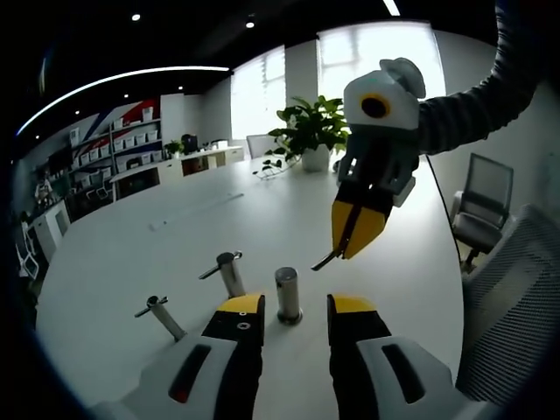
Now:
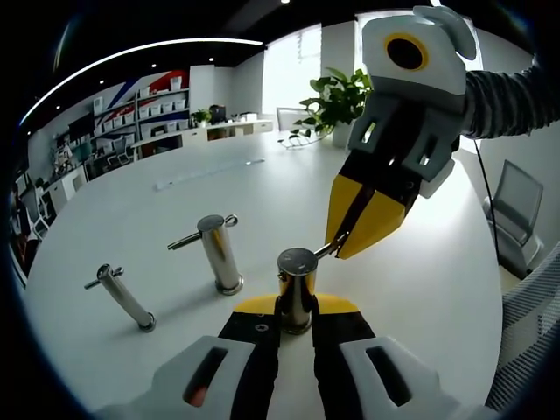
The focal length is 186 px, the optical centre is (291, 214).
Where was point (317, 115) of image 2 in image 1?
[285, 144]
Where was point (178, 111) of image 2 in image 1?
[151, 142]
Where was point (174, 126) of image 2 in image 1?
[148, 158]
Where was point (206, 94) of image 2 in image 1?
[177, 123]
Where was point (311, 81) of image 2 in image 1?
[278, 112]
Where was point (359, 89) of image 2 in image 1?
[321, 114]
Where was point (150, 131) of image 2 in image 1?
[125, 164]
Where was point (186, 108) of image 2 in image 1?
[159, 139]
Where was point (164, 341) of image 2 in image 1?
hidden
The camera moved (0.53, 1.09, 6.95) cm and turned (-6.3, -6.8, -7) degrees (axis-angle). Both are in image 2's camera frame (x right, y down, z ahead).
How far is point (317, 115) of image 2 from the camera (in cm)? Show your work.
In image 1: (285, 144)
Lens distortion: too large to triangulate
Estimated depth ≈ 67.9 cm
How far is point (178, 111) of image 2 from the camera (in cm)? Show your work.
In image 1: (151, 142)
Lens distortion: too large to triangulate
Estimated depth ≈ 353.7 cm
